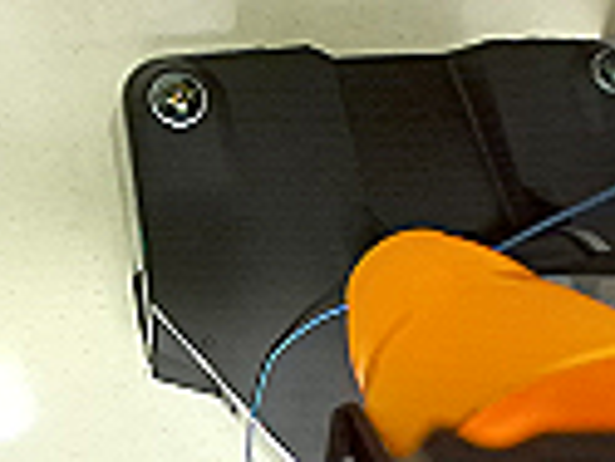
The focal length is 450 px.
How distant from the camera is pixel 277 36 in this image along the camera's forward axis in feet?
2.557

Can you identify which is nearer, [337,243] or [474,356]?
[474,356]

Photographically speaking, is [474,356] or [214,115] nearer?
[474,356]

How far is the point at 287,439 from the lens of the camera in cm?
38.2

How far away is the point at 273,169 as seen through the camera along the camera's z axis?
0.436m

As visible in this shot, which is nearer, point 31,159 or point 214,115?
point 214,115

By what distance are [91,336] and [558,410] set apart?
61.4 centimetres

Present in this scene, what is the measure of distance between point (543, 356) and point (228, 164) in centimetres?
35.4

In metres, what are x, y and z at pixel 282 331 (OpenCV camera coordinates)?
(-0.022, 0.091, 0.402)

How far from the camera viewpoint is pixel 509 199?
52.5cm

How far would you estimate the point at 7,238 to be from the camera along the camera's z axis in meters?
0.651

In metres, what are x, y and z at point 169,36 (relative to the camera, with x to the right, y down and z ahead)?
(-0.233, -0.329, 0.747)

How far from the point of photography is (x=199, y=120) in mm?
426

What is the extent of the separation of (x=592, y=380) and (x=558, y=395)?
1.3 cm

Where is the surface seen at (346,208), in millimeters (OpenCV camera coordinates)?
(39, -22, 442)

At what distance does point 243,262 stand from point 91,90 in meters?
0.448

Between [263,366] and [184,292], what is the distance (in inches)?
3.75

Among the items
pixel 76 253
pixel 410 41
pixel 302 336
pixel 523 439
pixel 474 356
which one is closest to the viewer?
pixel 523 439

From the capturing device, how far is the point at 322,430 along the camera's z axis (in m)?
0.390

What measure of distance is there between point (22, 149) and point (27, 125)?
3.8 cm

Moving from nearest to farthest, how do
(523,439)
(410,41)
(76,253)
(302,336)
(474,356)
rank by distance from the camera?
(523,439) < (474,356) < (302,336) < (76,253) < (410,41)

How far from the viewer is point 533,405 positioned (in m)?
0.157

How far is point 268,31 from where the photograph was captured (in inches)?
30.37
